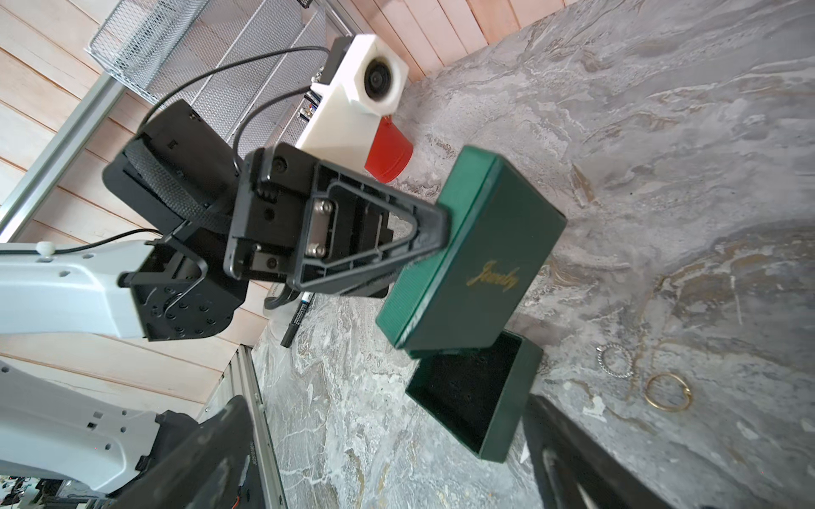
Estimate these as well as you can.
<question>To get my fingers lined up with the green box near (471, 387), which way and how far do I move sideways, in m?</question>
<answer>Lining my fingers up with the green box near (471, 387) takes a sideways move of 0.062 m to the right.</answer>
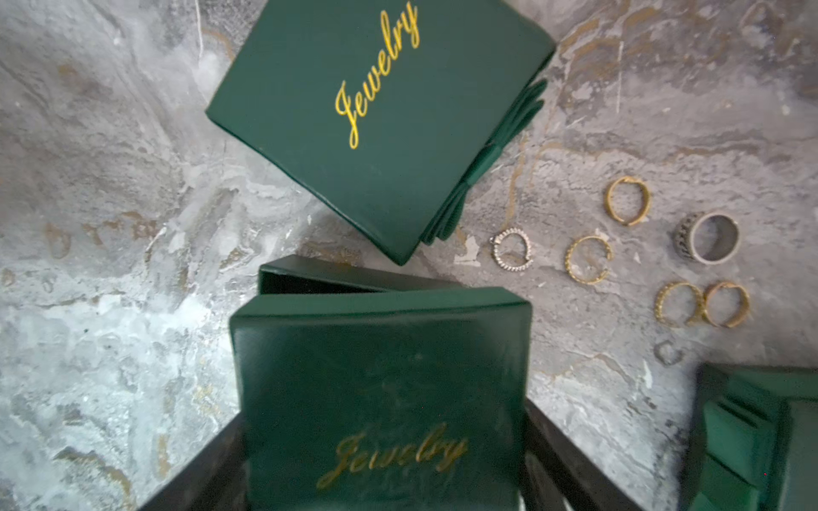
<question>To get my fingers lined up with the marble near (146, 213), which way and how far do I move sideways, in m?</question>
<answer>Lining my fingers up with the marble near (146, 213) takes a sideways move of 0.120 m to the left.</answer>
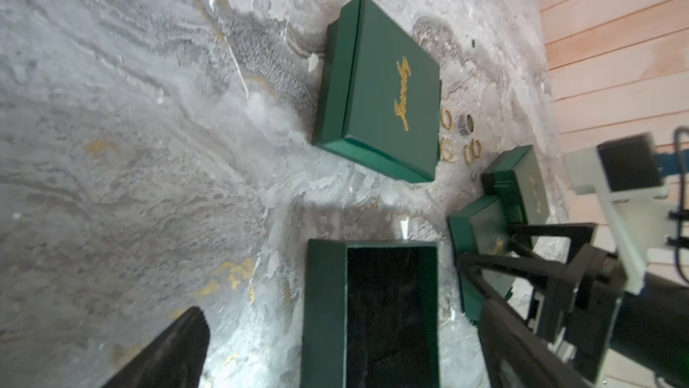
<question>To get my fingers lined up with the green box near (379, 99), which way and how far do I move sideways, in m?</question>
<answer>Lining my fingers up with the green box near (379, 99) takes a sideways move of 0.021 m to the right.</answer>
